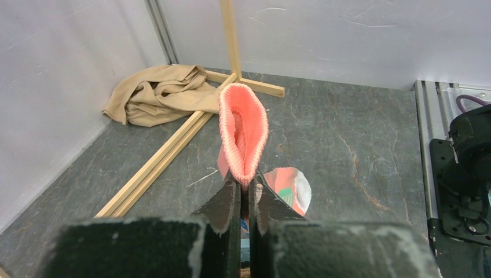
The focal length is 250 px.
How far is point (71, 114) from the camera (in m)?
0.57
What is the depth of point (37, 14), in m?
0.48
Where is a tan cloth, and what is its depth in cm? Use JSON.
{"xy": [166, 92], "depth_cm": 62.9}
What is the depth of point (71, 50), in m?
0.54
